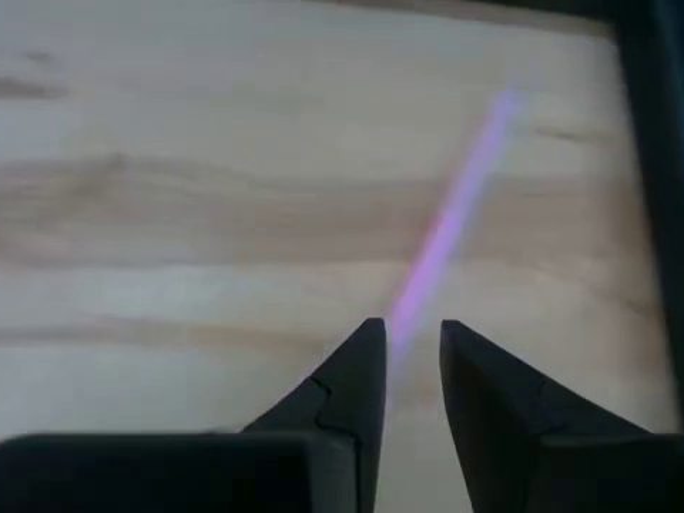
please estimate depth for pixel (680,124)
Around 6.0 in

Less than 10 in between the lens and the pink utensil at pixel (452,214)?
Yes

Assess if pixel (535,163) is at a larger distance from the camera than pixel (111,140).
Yes

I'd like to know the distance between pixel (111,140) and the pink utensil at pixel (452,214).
Around 3.9 in

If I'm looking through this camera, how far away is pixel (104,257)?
Around 4.9 in

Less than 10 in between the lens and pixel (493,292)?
Yes

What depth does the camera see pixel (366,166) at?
Around 5.6 in

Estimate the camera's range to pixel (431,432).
Around 5.0 in

